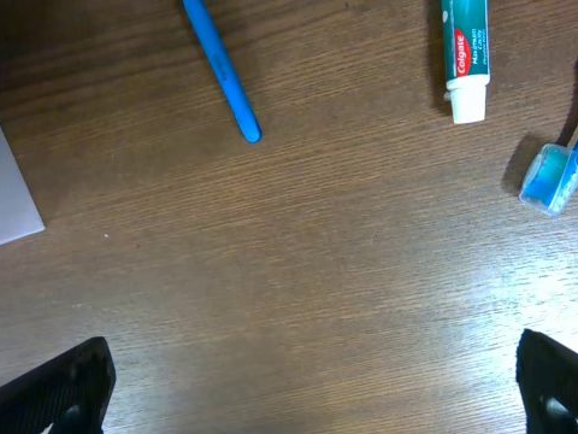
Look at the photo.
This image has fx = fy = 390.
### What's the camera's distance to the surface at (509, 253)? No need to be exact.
roughly 24 centimetres

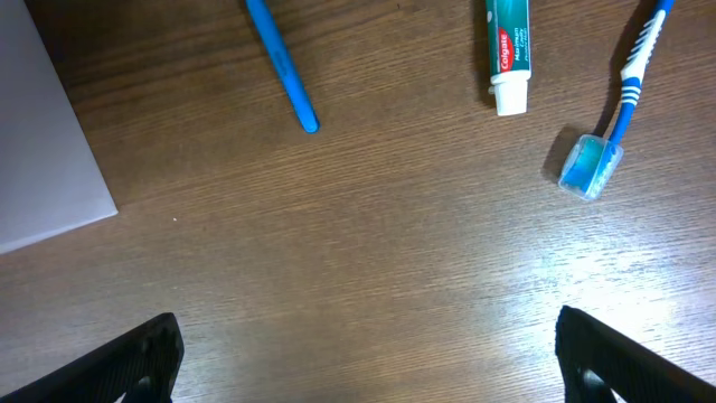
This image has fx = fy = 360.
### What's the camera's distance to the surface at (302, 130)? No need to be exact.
roughly 25 centimetres

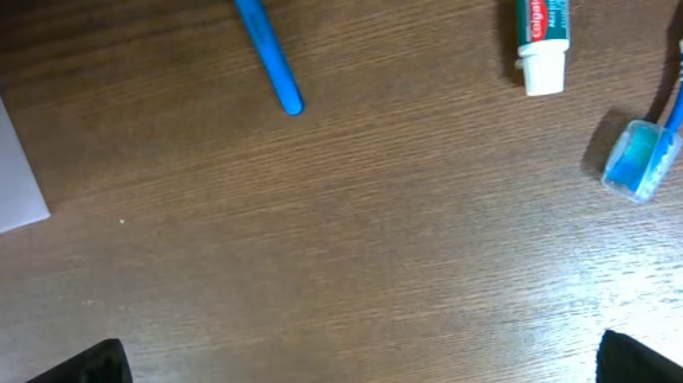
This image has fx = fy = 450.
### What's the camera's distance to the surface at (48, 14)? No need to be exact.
roughly 25 centimetres

